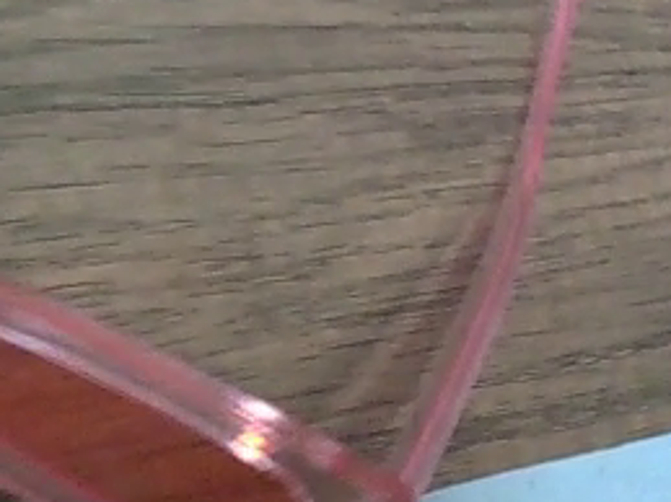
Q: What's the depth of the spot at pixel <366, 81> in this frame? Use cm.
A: About 18.8 cm
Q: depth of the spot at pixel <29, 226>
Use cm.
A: About 16.0 cm
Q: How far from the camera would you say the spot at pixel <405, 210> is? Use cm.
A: About 17.8 cm
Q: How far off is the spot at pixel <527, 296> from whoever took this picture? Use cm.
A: About 17.6 cm
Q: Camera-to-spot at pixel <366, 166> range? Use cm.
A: About 18.0 cm
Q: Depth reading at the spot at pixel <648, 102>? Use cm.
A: About 20.3 cm
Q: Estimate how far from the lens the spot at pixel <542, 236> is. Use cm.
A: About 18.3 cm
